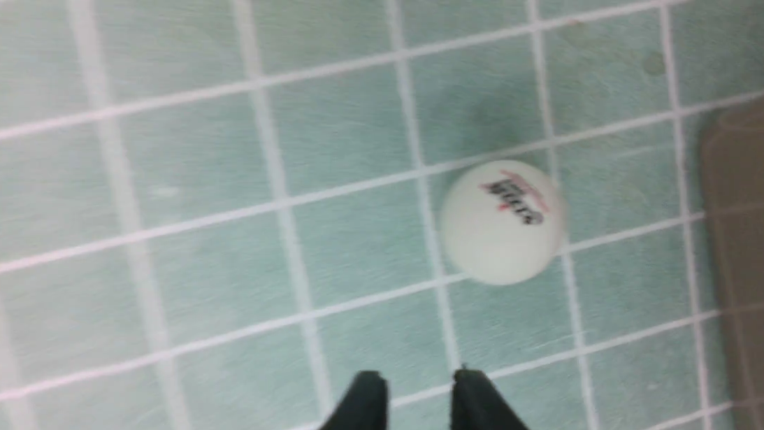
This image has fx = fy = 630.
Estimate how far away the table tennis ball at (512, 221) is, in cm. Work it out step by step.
Real size: about 3.8 cm
Endpoints: (440, 228), (564, 217)
Size in pixels = sqrt((564 - 440)^2 + (228 - 217)^2) = 124 px
Depth = focal length * real size / size in pixels = 630 * 3.8 / 124 = 19.3 cm
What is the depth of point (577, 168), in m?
0.224
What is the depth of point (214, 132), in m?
0.203
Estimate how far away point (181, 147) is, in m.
0.202
